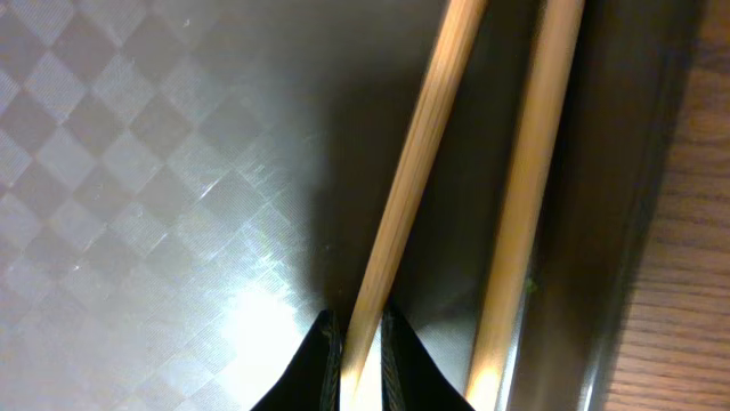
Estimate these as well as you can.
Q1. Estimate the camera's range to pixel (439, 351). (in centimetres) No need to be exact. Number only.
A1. 10

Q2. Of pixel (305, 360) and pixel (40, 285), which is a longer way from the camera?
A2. pixel (40, 285)

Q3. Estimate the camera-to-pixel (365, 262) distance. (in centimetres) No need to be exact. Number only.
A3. 10

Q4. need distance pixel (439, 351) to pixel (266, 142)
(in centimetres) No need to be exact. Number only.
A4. 7

